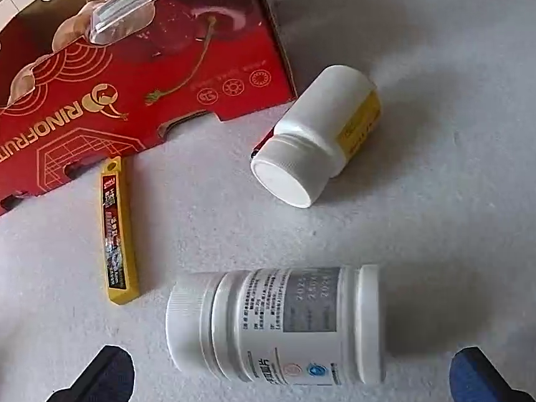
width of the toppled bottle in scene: 4 centimeters.
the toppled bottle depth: 11 centimeters.
